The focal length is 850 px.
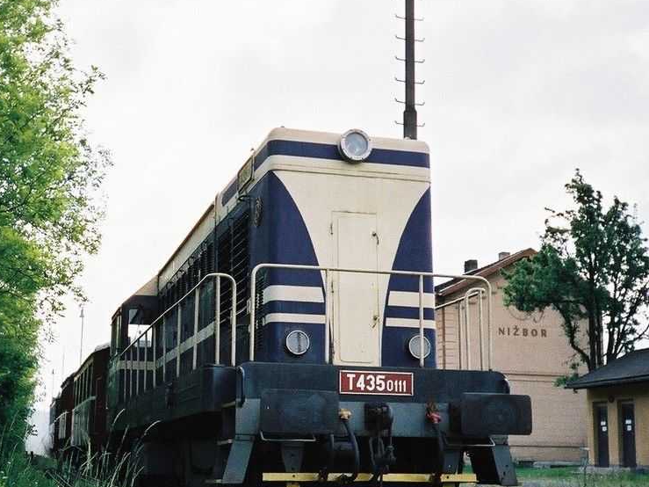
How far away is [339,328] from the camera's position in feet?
26.8

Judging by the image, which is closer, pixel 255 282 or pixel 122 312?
pixel 255 282

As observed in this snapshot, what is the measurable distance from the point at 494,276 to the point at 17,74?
28.4 m

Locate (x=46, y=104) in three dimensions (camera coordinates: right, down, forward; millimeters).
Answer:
(-3384, -1690, 10205)

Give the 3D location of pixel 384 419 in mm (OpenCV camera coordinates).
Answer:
(486, 1445, 6952)

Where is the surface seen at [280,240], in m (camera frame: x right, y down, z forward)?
(-0.43, -0.03, 8.29)

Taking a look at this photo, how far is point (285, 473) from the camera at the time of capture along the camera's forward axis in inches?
264

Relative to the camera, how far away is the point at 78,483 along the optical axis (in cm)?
835

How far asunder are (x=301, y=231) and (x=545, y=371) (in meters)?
27.2

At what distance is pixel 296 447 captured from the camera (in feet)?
22.4

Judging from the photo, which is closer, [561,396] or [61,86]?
[61,86]

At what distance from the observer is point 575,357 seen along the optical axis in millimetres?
32930

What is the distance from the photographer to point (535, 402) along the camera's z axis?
108 feet

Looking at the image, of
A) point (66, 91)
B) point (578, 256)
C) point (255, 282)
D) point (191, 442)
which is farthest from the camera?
point (578, 256)

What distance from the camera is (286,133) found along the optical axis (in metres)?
8.52

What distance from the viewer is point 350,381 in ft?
23.0

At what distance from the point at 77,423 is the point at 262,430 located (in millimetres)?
14780

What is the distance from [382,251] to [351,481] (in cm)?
259

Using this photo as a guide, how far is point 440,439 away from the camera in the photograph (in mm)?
7107

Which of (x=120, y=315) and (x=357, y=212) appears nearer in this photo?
(x=357, y=212)

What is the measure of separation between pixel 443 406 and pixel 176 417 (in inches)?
103

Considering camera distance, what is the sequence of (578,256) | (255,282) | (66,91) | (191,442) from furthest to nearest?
(578,256) > (66,91) > (191,442) > (255,282)

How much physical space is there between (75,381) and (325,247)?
15.6 meters
